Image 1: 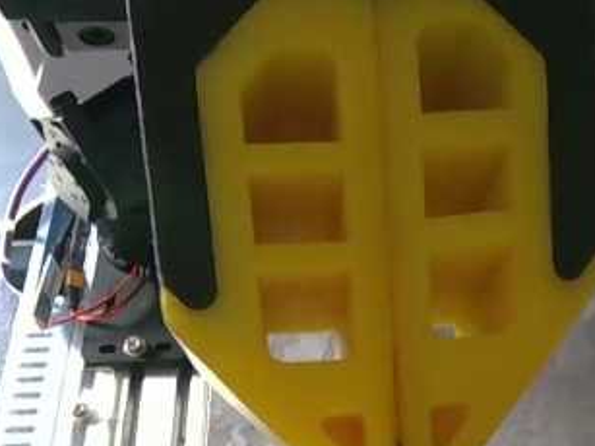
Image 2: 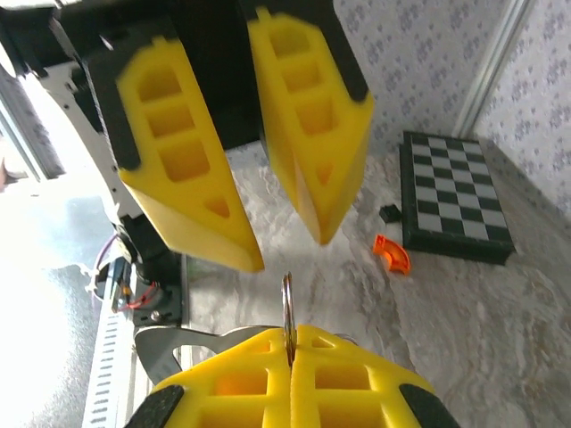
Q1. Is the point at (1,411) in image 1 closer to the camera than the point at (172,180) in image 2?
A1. No

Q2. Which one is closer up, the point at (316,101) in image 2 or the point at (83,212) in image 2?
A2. The point at (316,101) in image 2

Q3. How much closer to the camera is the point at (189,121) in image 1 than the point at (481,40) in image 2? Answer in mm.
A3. 686mm

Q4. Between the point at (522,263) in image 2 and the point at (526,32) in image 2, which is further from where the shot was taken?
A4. The point at (526,32) in image 2

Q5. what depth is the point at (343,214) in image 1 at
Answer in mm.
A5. 86mm

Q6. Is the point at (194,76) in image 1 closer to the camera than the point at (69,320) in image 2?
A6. Yes

